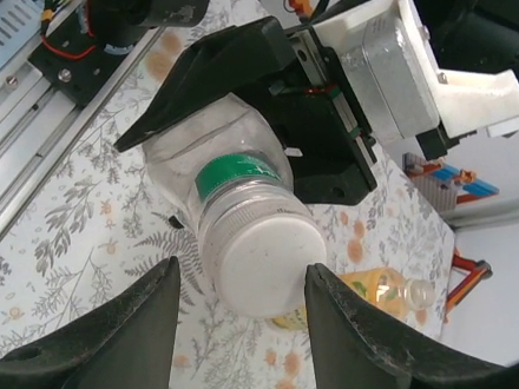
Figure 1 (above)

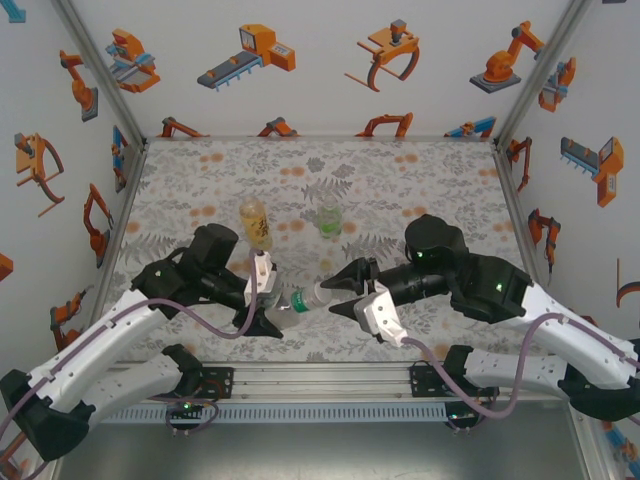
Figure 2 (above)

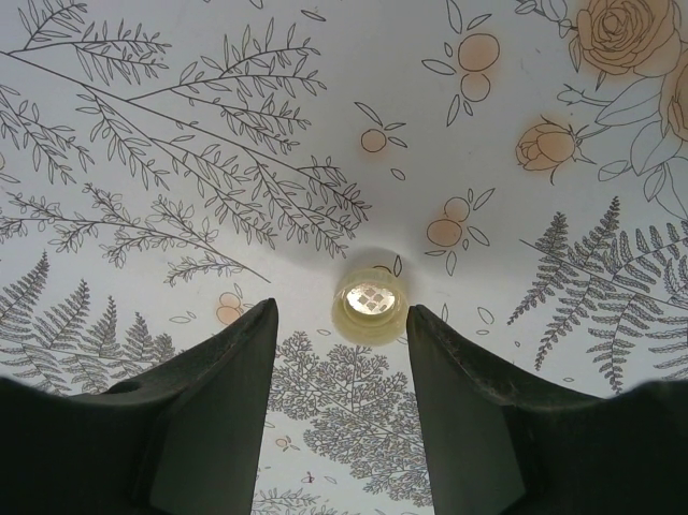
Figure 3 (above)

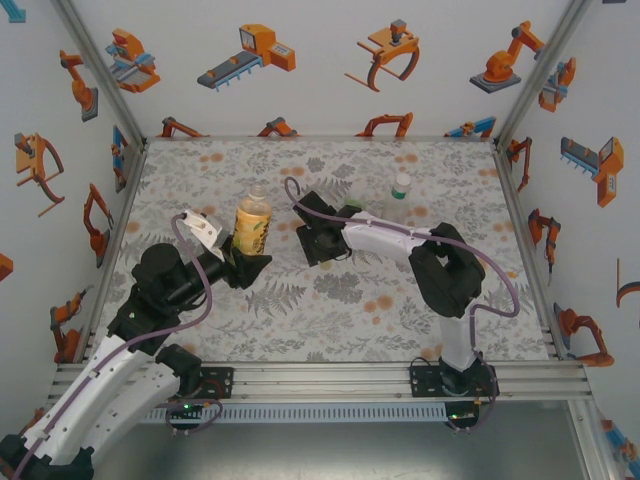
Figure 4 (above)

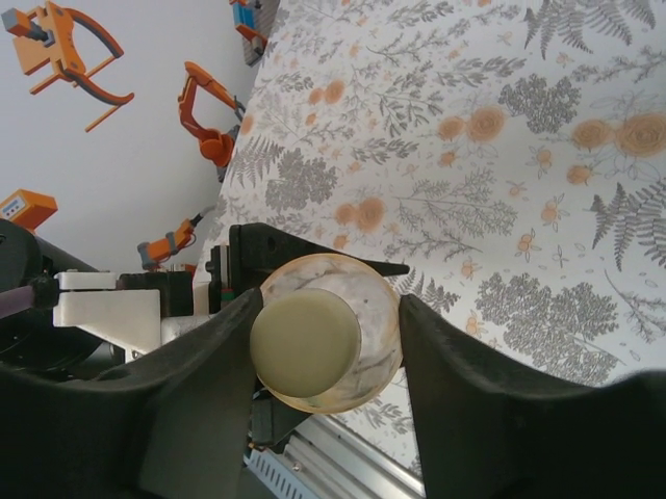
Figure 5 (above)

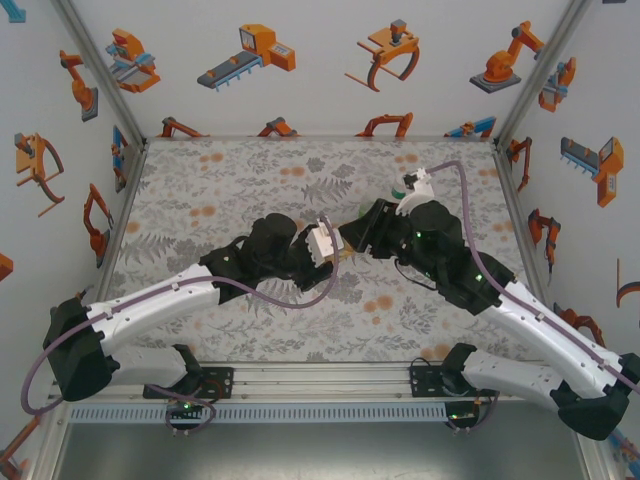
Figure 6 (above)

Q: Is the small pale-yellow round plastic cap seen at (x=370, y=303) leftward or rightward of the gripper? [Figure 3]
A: Should be right.
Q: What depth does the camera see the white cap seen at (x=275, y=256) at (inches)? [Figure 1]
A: It's 6 inches away.
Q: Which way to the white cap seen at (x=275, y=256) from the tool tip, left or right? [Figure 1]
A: Easy: right.
